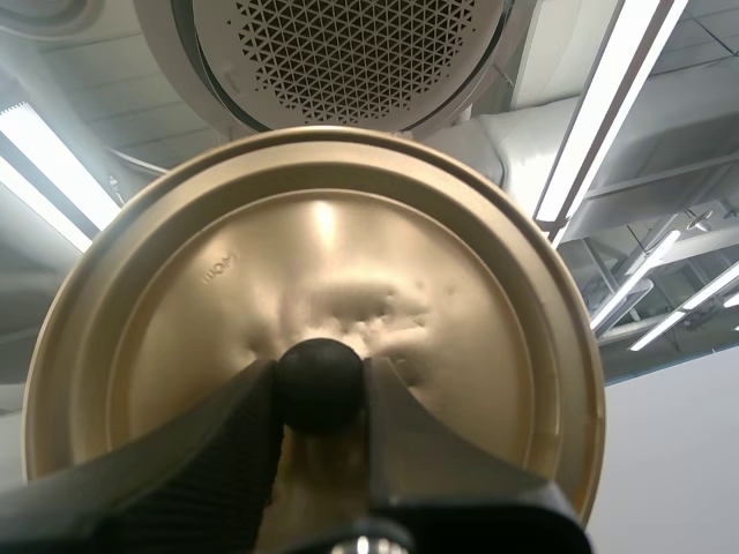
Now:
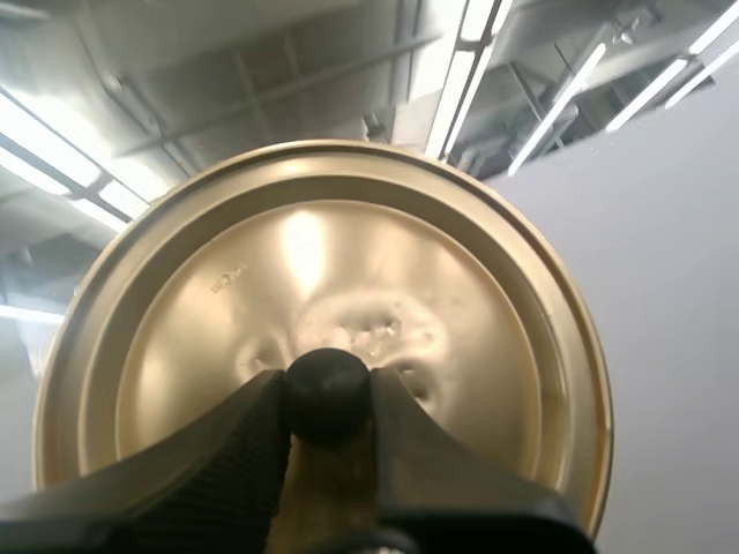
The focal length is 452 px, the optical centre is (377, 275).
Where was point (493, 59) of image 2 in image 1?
[566, 235]
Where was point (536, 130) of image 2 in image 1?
[609, 301]
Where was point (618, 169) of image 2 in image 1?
[703, 403]
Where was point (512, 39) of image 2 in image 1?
[585, 220]
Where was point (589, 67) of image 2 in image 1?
[664, 248]
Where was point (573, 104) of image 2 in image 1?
[647, 279]
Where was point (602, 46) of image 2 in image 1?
[676, 232]
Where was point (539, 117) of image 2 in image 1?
[612, 288]
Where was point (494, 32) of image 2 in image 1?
[569, 216]
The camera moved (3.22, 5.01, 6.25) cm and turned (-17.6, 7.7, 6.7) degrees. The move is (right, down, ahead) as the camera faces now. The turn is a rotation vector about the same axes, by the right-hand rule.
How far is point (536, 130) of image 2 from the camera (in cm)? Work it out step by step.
Match in image 1: (609, 301)
Lens distortion: small
Corrected for the turn = (609, 301) rotated by (17.6, -7.7, -6.7) degrees = (537, 139)
Parallax in y = 139 - 130 = 9 px, too small to triangulate
Depth ≈ 330.3 cm
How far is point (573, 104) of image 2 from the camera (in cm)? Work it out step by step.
Match in image 1: (647, 279)
Lens distortion: small
Corrected for the turn = (647, 279) rotated by (17.6, -7.7, -6.7) degrees = (573, 112)
Parallax in y = 112 - 104 = 8 px, too small to triangulate
Depth ≈ 333.5 cm
